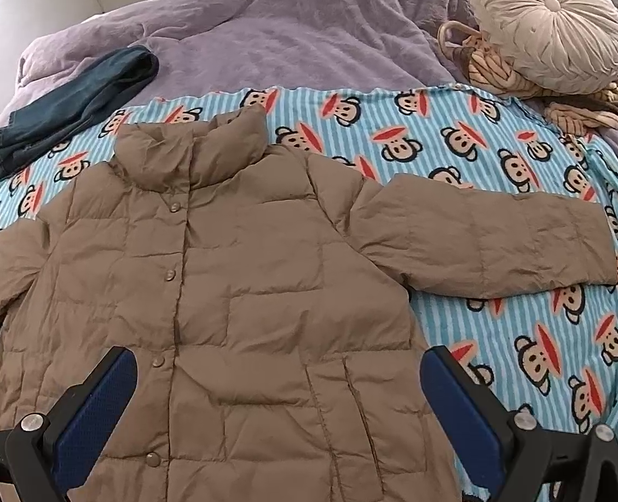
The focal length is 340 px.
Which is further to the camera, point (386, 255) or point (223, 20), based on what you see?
point (223, 20)

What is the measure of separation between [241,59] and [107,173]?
403 millimetres

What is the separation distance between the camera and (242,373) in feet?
0.974

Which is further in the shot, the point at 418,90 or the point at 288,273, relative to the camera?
the point at 418,90

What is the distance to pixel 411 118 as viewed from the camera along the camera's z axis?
53.1 centimetres

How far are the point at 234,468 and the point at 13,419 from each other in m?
0.289

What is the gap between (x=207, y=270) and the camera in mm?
363

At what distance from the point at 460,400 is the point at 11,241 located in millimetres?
580

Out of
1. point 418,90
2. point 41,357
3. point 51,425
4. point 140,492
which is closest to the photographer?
point 51,425

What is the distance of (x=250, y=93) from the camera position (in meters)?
0.554

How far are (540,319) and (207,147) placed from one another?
19.18 inches

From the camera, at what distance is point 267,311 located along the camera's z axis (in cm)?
33.1

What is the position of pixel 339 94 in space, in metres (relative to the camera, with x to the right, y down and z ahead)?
(0.058, -0.276, 0.550)

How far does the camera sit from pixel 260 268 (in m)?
0.360

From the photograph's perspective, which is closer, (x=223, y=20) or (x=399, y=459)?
(x=399, y=459)

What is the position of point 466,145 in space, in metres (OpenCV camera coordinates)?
(0.261, -0.170, 0.490)

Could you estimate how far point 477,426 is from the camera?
0.230 ft

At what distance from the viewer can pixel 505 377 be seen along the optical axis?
0.309 m

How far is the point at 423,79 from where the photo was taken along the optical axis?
57.7cm

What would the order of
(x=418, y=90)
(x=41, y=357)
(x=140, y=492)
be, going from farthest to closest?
(x=418, y=90)
(x=41, y=357)
(x=140, y=492)

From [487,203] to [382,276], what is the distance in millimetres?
209

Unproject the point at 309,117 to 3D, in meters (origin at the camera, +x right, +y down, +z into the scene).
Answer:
(0.003, -0.219, 0.525)

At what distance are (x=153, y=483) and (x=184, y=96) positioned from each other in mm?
615
